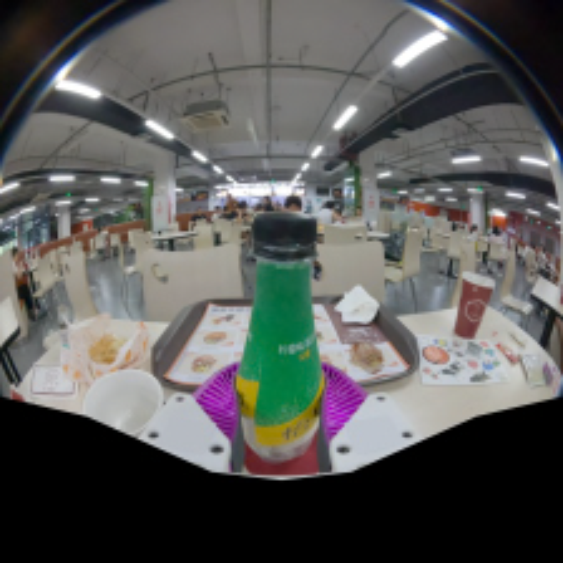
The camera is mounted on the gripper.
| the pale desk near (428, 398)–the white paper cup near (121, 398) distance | 37 centimeters |
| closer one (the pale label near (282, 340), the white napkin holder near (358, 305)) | the pale label |
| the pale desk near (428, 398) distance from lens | 21 centimeters |
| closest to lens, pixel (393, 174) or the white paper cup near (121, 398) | the white paper cup near (121, 398) |
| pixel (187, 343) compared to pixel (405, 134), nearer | pixel (187, 343) |
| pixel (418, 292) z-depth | 276 centimeters |
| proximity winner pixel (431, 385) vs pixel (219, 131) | pixel (431, 385) |
